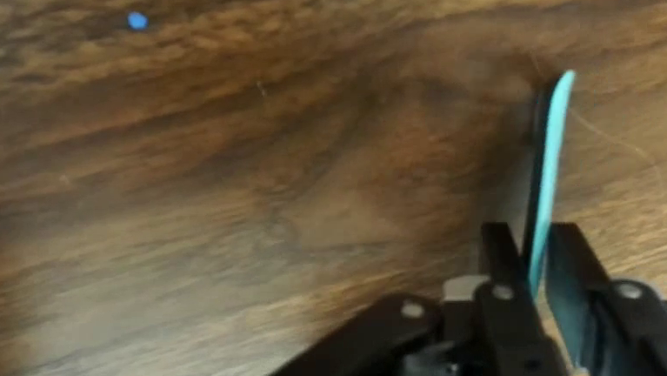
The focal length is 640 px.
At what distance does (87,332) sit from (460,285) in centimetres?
9.3

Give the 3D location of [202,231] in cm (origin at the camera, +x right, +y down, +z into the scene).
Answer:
(-3.2, 1.1, 16.2)

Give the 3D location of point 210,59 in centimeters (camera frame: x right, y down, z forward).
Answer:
(-2.6, -2.8, 14.4)

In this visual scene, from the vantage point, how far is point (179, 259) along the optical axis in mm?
163

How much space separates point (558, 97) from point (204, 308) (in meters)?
0.109

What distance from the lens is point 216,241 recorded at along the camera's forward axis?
0.164m

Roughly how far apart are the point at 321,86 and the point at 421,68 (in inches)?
1.00

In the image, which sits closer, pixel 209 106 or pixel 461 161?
pixel 209 106

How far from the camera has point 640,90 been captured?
17.4 cm

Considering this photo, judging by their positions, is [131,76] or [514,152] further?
[514,152]

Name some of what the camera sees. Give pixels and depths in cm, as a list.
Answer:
- handle [553, 154]: 16.7 cm

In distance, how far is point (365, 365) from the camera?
0.103 m

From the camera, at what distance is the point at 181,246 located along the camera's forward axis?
6.39 inches

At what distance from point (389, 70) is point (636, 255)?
0.113 meters

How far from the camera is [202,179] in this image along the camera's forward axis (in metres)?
0.156

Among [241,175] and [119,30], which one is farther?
[241,175]

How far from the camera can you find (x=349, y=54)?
15.0 centimetres

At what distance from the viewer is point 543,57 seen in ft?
0.533
